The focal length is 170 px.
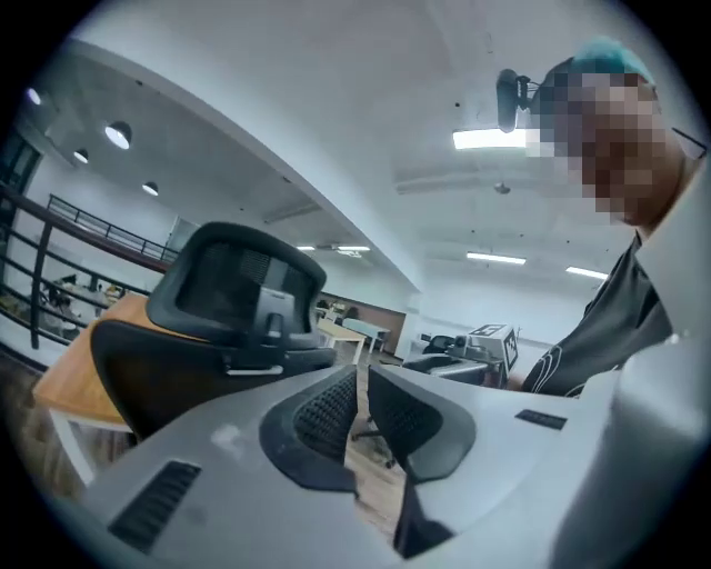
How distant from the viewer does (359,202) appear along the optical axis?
2135mm

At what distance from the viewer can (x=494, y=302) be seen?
3516 millimetres

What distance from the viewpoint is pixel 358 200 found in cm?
212.2

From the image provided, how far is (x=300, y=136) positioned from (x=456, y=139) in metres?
1.49

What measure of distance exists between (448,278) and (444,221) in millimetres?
1793

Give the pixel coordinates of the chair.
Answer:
(223, 301)

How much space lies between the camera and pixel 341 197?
73.22 inches

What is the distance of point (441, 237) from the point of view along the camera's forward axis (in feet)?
12.04

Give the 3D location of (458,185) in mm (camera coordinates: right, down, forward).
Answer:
(1591, -1557, 2194)

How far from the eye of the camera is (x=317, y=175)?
5.060 ft

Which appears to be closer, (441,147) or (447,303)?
(441,147)

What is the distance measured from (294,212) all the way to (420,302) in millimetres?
4289

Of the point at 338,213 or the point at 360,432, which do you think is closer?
the point at 360,432

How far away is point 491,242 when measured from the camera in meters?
3.14

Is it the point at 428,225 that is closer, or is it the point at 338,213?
the point at 338,213

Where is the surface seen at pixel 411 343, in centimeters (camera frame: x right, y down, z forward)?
(149.0, 167.5, 435.3)

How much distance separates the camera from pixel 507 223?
247.6 cm

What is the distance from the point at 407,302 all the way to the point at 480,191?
3.34 metres
